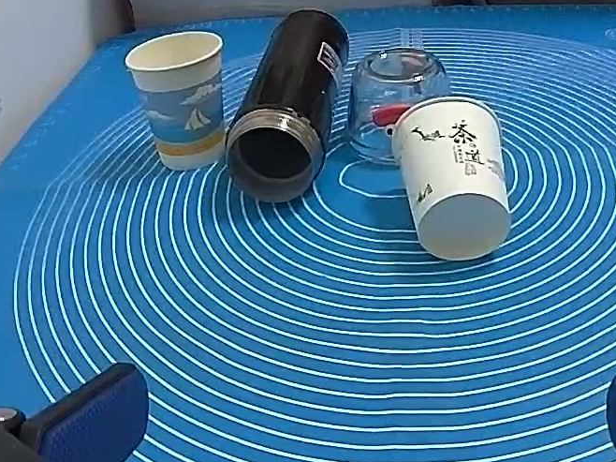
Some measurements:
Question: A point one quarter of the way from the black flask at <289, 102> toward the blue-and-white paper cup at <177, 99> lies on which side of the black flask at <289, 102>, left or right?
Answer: Left.

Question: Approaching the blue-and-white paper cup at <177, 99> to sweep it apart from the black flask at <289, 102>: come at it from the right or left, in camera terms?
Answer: Right.

